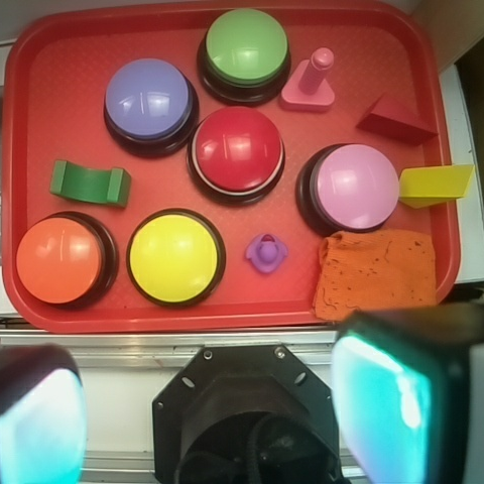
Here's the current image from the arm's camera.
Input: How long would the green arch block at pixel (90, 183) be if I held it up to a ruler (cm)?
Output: around 6.3 cm
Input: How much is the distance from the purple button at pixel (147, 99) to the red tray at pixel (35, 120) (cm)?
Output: around 11.8 cm
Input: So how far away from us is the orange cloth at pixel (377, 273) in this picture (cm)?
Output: around 27.4 cm
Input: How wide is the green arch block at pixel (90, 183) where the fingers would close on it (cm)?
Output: around 2.9 cm
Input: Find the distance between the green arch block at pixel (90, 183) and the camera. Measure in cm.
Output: around 28.4 cm
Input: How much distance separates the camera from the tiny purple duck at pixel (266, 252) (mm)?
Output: around 278 mm
